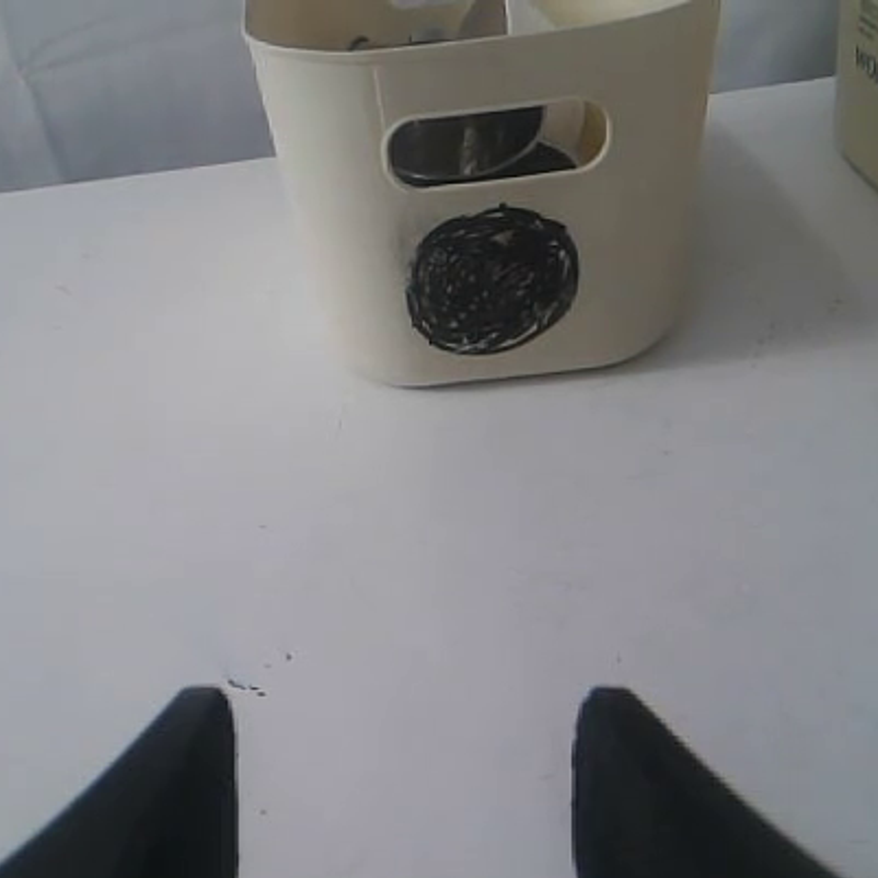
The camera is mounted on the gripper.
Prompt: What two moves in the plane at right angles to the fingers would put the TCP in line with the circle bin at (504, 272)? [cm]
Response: right: 4.1 cm and up: 0.1 cm

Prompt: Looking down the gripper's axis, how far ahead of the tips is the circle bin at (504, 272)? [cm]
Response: 30.7 cm

